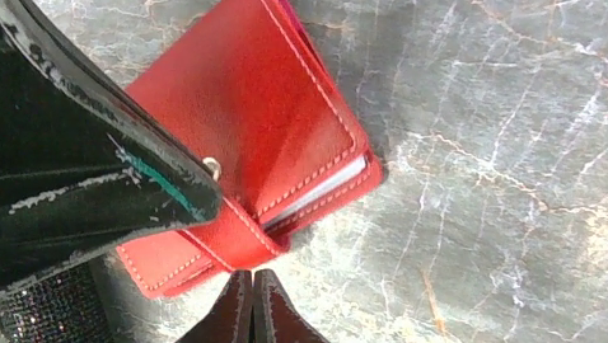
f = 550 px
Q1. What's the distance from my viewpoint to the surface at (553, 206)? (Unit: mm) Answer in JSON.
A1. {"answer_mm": 167}

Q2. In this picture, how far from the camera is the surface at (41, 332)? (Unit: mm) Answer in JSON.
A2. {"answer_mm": 204}

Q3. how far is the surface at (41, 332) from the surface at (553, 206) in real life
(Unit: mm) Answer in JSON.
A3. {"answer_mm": 188}

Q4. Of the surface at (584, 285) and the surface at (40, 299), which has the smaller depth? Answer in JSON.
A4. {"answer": "surface at (584, 285)"}

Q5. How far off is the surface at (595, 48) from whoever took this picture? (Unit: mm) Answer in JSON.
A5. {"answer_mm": 160}

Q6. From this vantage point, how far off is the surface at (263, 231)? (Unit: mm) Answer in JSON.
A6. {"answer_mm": 180}

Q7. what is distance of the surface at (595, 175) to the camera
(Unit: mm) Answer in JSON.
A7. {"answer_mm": 163}

